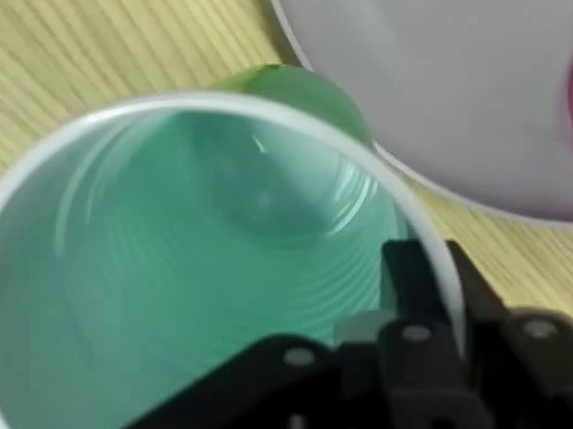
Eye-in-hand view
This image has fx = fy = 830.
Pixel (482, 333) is 19.4 centimeters above the table.
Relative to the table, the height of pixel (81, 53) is 0.0 centimeters.
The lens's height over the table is 31.0 centimeters.
